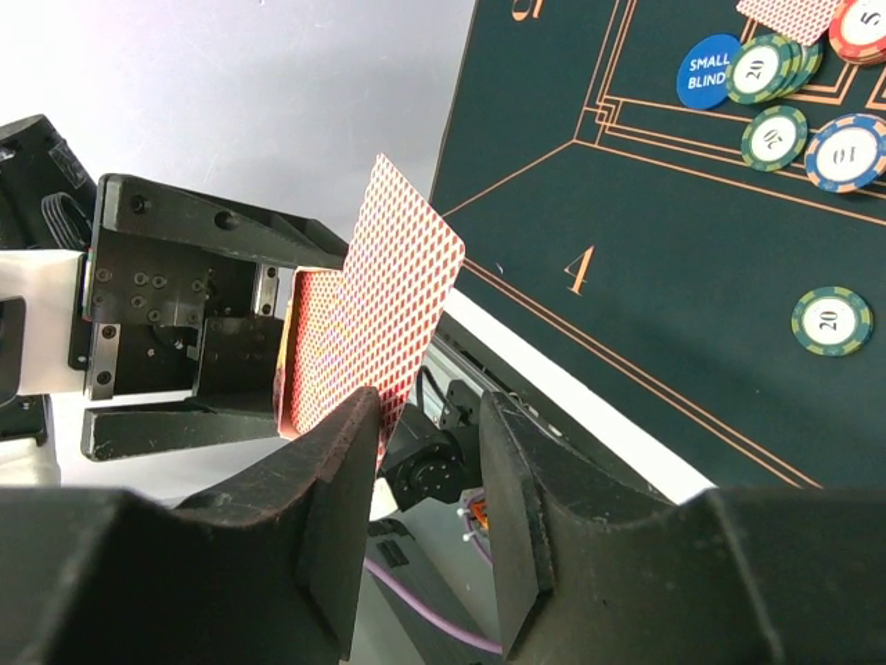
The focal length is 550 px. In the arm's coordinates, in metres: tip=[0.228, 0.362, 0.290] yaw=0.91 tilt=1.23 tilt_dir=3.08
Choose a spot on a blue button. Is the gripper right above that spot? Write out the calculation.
Blue button: pixel (709, 72)
Going straight down, the gripper lands at: (865, 373)
Offset right in the image ≈ -0.082 m
Offset up in the image ≈ 0.203 m
Image right, in the arm's axes = (cos(yaw), sin(yaw)) = (cos(0.91), sin(0.91)) = (0.614, 0.790)
Image up, in the arm's axes = (-sin(yaw), cos(yaw)) = (-0.790, 0.614)
Move = offset right · image right + offset up · image up = -0.082 · (0.614, 0.790) + 0.203 · (-0.790, 0.614) = (-0.211, 0.060) m
New position = tip + move = (0.228, 0.362) + (-0.211, 0.060) = (0.017, 0.422) m
Distance to move = √((-0.211)² + 0.060²) = 0.219 m
Lined up (within 0.02 m)? 0.219 ≥ 0.02, so no
